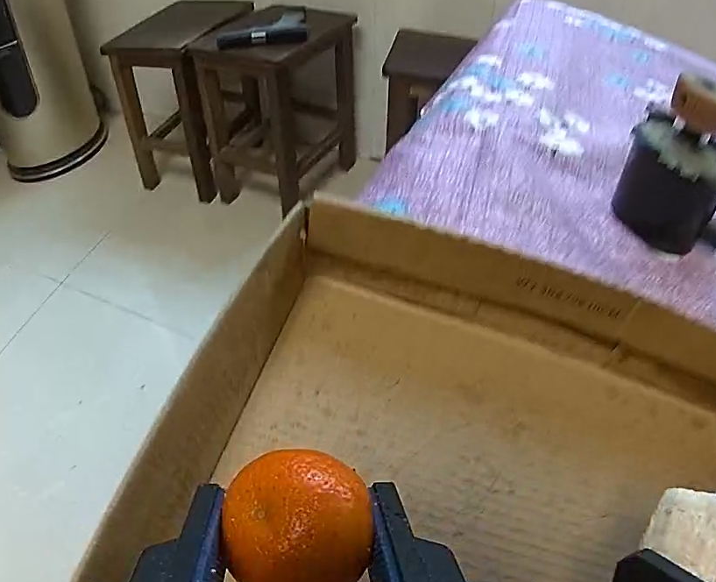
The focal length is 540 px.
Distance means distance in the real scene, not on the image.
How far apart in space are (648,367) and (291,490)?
0.16 m

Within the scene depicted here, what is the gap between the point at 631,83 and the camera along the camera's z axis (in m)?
0.41

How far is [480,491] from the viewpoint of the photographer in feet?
0.53

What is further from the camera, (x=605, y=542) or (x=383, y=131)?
(x=383, y=131)

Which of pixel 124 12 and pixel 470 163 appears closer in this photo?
pixel 470 163

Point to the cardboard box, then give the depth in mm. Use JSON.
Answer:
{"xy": [541, 303], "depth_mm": 191}

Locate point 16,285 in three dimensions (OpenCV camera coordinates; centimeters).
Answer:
(-90.4, -3.9, 123.9)

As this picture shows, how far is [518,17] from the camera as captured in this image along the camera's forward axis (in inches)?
19.09

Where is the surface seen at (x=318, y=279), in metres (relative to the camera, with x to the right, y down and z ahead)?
(-0.015, -0.005, 0.211)

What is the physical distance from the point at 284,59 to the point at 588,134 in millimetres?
870

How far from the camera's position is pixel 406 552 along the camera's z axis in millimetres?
88

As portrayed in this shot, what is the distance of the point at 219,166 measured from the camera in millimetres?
1377

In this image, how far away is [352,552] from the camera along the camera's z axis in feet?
0.31

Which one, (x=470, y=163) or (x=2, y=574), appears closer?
(x=470, y=163)

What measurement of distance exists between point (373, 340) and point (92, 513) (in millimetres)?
918

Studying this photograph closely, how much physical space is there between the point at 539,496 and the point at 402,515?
0.273 feet

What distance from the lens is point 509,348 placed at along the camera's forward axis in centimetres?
20.1

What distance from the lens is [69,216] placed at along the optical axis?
4.687 ft
